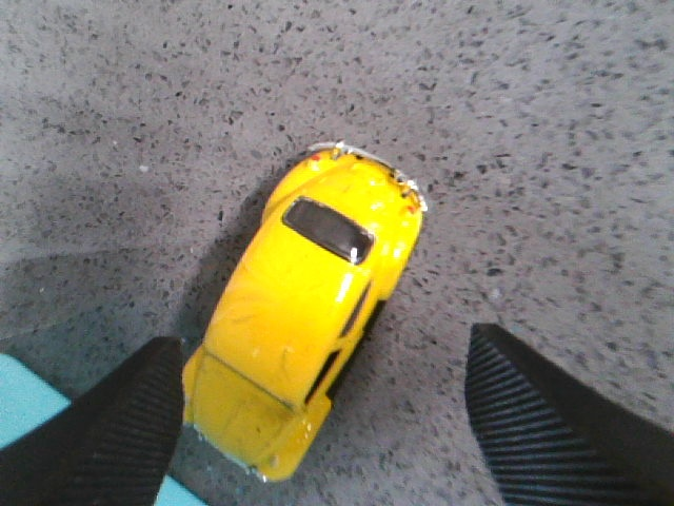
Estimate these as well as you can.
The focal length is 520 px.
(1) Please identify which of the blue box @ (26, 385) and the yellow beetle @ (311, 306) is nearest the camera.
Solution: The yellow beetle.
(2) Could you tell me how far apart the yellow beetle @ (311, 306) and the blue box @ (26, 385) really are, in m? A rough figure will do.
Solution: 0.13 metres.
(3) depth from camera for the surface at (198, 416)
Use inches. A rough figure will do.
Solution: 7 inches.
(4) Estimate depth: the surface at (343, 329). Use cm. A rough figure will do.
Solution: 14 centimetres.
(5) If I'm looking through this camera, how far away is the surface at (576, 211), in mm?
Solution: 157 millimetres.
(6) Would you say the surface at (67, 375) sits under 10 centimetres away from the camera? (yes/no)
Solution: No.
